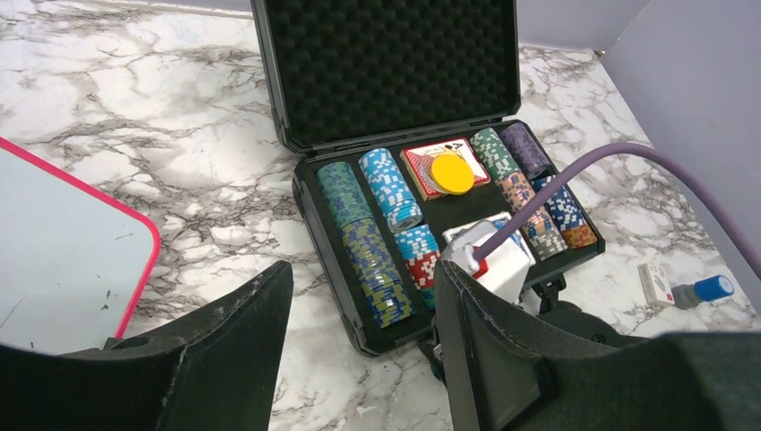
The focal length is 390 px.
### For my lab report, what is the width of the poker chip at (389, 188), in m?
0.035 m.

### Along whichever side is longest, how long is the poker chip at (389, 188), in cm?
9.1 cm.

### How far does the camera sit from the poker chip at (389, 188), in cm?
40.0 cm.

